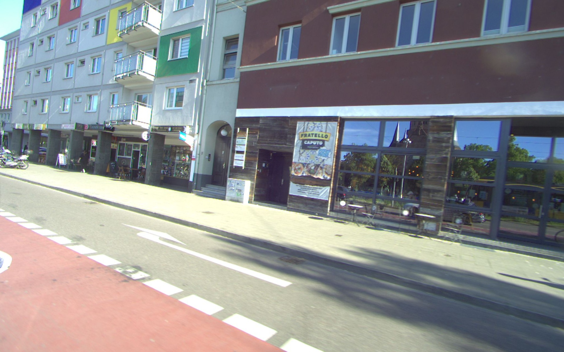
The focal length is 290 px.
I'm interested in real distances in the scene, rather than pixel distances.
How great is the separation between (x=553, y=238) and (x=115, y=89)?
25.1m

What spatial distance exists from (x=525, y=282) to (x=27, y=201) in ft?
43.0

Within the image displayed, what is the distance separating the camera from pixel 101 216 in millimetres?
7997

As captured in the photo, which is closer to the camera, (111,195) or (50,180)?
(111,195)

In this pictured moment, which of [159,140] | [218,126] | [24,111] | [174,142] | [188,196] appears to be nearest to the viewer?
[188,196]

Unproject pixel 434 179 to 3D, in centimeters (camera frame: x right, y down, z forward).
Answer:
(499, -14, 954)

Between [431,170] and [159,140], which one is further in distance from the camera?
[159,140]

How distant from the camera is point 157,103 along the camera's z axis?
1743 centimetres

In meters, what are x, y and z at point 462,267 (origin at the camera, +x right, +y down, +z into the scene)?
(3.91, 1.77, 6.33)

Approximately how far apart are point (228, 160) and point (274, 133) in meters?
3.65

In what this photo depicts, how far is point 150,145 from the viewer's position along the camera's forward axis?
58.7 feet

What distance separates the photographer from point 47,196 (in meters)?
10.3

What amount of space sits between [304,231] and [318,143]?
14.7ft

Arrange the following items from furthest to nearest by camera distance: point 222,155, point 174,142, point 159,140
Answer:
point 174,142, point 159,140, point 222,155

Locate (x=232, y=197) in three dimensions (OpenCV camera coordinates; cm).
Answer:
(-241, 64, 1366)

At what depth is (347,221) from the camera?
11.0 meters

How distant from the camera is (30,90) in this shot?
28325mm

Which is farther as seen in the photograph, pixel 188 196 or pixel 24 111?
pixel 24 111

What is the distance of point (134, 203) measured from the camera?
34.2 ft

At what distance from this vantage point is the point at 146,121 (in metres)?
17.6

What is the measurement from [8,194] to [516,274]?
48.8 ft

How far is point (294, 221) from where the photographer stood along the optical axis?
33.3ft

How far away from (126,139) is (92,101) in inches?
134
